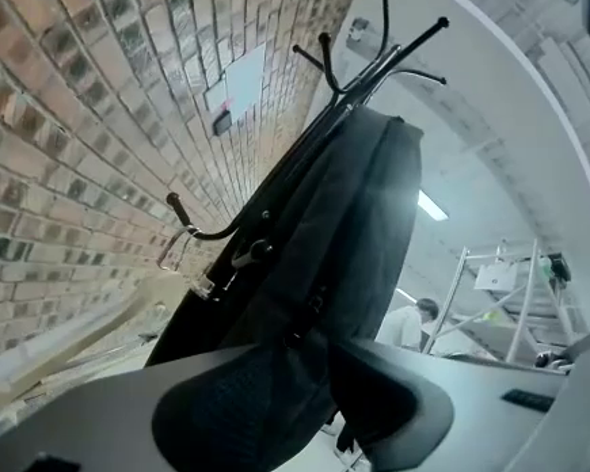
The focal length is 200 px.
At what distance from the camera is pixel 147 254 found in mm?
810

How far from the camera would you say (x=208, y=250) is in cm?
171.8

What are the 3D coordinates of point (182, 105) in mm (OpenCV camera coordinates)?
(-324, -379, 493)

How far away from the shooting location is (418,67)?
1.160 meters

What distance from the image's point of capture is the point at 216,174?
99.8 centimetres

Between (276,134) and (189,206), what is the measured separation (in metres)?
0.851

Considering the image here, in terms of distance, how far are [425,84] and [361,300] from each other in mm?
1949

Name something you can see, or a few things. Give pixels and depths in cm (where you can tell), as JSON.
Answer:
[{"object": "backpack", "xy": [326, 238], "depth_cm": 13.1}, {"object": "black coat stand", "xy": [385, 50]}]

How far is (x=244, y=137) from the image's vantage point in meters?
1.004

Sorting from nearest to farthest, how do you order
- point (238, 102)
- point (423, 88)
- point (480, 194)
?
1. point (238, 102)
2. point (423, 88)
3. point (480, 194)

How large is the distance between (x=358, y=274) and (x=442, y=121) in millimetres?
2019

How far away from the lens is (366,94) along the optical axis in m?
0.330

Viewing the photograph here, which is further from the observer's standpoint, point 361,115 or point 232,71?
point 232,71

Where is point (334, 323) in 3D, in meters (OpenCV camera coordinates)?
(0.024, 0.054, 0.118)

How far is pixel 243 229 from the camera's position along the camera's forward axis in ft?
0.841

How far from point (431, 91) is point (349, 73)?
2.387 ft

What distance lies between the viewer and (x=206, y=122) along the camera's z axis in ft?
2.138

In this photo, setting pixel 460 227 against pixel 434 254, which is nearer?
pixel 460 227
